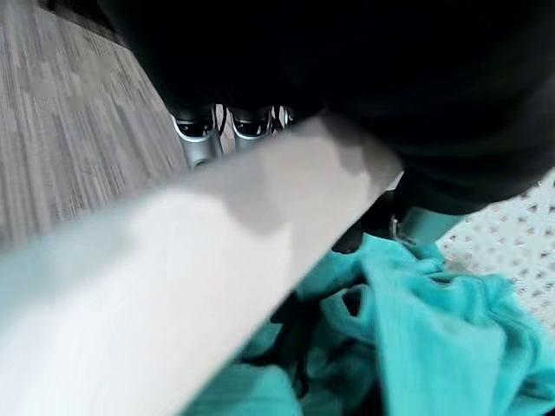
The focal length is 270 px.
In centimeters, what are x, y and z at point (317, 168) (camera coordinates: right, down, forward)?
(0.8, -1.3, 6.2)

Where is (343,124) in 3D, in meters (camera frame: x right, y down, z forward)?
(0.015, -0.025, 0.068)

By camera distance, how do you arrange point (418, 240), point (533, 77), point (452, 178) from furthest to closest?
point (418, 240) > point (452, 178) > point (533, 77)

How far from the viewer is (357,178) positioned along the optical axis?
67mm

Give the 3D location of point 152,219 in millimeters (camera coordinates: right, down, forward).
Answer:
(-25, -1, 51)

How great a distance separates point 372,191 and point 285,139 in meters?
0.026

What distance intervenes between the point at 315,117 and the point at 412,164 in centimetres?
2.6

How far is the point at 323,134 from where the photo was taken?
66 mm

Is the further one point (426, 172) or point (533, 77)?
point (426, 172)

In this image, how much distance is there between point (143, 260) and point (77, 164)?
890 mm

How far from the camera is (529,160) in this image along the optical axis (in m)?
0.052

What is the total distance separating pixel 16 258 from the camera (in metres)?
0.048

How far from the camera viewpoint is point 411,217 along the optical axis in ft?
0.266

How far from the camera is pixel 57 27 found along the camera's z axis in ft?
3.328

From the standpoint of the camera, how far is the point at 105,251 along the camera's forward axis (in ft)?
0.166

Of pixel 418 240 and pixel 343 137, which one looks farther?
pixel 418 240

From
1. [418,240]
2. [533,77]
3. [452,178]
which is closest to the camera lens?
[533,77]

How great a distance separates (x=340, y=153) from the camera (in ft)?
0.219

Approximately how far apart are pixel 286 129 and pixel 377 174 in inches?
1.02

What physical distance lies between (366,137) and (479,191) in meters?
0.029

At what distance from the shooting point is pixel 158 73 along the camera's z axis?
7.0 centimetres

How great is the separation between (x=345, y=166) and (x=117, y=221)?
2.00 inches

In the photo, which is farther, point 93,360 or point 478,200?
point 478,200
